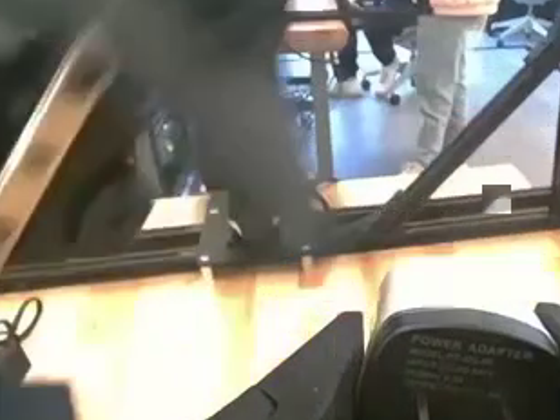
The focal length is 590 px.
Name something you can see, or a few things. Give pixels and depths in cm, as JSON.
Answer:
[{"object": "black power adapter", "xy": [459, 411], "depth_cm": 8.1}]

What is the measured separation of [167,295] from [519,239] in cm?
39.1

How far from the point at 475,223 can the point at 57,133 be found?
582mm

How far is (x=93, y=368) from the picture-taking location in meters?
0.558

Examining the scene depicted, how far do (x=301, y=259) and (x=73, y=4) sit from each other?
0.554 meters

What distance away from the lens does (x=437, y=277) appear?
0.315 feet

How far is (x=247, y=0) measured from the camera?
0.137 m

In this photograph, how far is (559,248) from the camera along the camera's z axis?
614mm

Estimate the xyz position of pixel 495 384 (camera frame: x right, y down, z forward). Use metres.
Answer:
(0.031, 0.025, 0.079)

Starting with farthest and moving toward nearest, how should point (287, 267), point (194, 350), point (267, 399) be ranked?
1. point (287, 267)
2. point (194, 350)
3. point (267, 399)

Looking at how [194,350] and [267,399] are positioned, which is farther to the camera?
[194,350]

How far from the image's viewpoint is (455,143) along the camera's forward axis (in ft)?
1.992

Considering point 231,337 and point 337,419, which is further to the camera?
point 231,337

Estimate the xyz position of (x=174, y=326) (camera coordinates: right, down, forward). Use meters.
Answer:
(-0.098, 0.113, 0.594)

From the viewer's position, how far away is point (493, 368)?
0.079 m

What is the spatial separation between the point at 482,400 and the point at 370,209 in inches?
24.67

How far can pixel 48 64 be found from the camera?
136 millimetres

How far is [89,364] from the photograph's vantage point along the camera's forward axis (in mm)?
561
